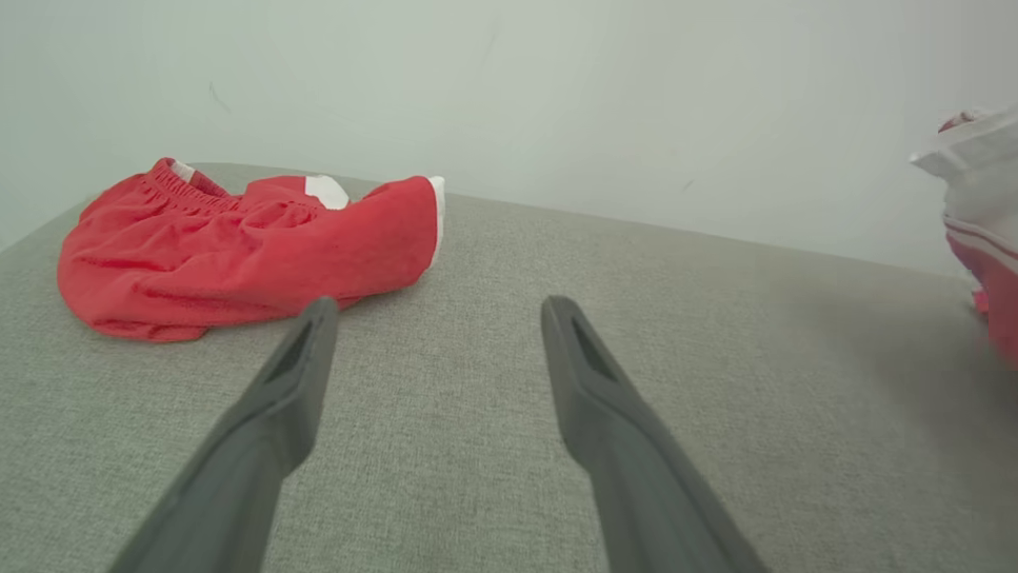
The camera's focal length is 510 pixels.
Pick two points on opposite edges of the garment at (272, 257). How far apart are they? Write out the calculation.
True span ≈ 22.0 cm
Edges: (65, 243), (426, 268)
Apparent span = sqrt((426 - 65)^2 + (268 - 243)^2) = 362 px
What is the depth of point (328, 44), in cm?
58.2
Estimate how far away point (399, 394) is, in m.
0.249
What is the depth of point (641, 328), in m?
0.313
